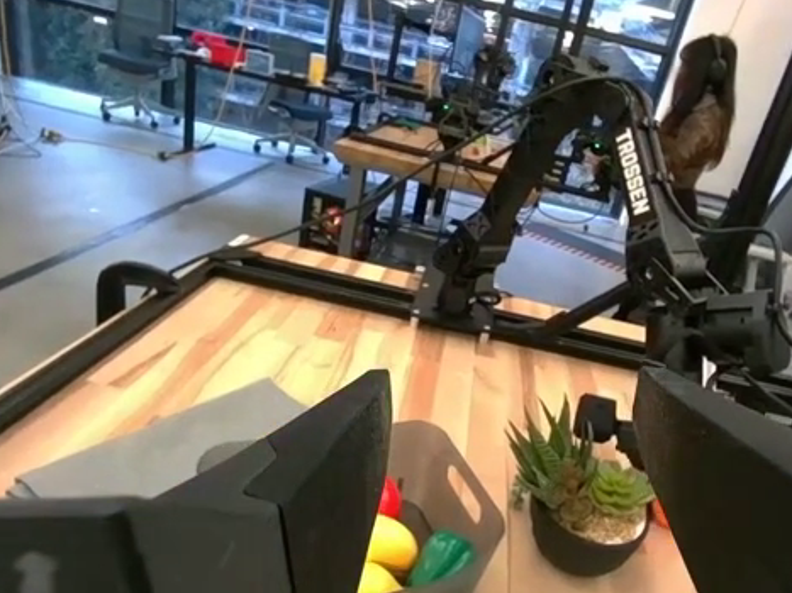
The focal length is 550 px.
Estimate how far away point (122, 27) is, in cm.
424.0
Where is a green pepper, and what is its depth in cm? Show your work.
Location: (446, 554)
Edges: (412, 568), (467, 541)
Span in the image = sqrt((467 - 412)**2 + (568 - 541)**2) = 61 px
Actual span ~ 4.4 cm
Distance = focal length * actual span / span in the image = 550 * 4.4 / 61 = 39.7 cm
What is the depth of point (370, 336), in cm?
76.6
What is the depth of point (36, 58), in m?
4.40
